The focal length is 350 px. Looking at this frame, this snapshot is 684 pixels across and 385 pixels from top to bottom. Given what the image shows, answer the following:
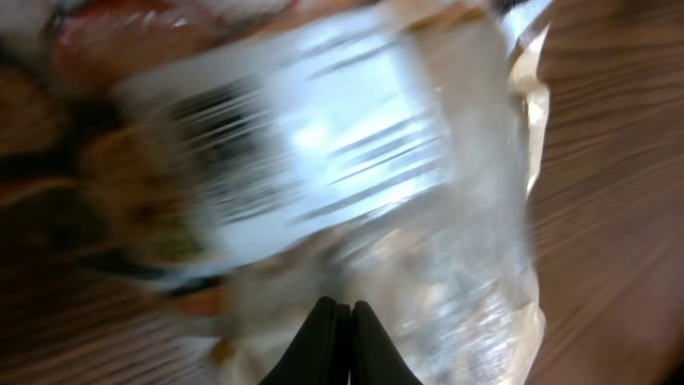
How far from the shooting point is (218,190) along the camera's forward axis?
9.9cm

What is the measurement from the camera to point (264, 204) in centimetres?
10.7

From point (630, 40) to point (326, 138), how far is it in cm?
17.6

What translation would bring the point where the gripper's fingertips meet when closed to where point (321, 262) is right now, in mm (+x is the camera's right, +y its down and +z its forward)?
(-7, -9, 27)

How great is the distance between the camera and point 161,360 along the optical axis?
100mm

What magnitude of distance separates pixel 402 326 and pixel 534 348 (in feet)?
0.383

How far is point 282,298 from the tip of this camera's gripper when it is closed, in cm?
3.0

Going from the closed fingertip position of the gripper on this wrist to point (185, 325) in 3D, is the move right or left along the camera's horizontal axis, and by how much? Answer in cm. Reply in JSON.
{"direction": "left", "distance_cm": 4.6}

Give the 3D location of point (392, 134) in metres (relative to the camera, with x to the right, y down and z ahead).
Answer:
(0.017, -0.021, 0.121)

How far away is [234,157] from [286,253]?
3.6 cm

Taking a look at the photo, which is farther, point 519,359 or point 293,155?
point 519,359

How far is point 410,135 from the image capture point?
125 mm

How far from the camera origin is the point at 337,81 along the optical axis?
107mm

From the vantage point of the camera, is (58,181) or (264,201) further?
(264,201)

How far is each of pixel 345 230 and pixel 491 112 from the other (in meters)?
0.077

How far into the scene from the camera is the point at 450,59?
0.125 m

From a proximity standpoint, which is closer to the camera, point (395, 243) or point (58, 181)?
point (58, 181)

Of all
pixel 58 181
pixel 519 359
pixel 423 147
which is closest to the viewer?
pixel 58 181

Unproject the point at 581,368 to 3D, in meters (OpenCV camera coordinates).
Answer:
(0.178, 0.131, 0.257)

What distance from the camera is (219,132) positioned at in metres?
0.095

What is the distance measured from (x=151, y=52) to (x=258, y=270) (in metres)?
0.068

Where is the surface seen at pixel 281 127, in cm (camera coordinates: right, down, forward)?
(-1.8, -1.9, 10.3)

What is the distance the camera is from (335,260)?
0.410 feet

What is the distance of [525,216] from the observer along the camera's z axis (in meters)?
0.170

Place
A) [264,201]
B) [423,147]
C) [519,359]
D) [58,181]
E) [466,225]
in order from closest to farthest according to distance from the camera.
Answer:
[58,181]
[264,201]
[423,147]
[466,225]
[519,359]

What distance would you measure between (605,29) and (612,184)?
0.092 meters

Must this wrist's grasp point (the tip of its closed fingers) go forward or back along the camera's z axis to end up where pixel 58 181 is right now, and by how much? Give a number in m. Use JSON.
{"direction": "back", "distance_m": 0.017}
